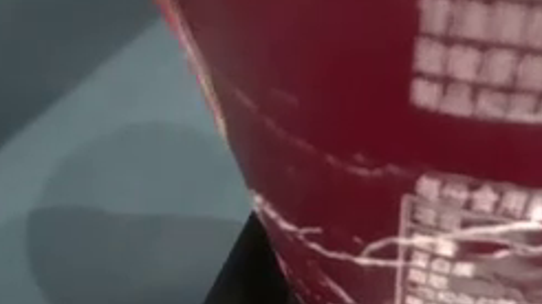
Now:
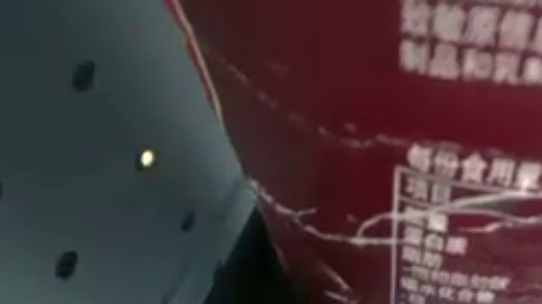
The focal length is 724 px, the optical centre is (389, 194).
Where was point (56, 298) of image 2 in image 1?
out of view
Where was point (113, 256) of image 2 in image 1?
out of view
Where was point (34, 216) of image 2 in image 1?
out of view
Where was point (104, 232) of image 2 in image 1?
out of view
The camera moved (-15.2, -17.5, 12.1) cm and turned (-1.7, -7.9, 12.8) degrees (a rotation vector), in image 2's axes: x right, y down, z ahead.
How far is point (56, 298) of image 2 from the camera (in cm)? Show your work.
Same point in image 1: out of view, so can't triangulate
Depth by eye ≈ 13.4 cm
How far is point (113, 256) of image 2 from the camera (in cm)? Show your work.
Same point in image 1: out of view, so can't triangulate
Depth by eye ≈ 14.6 cm
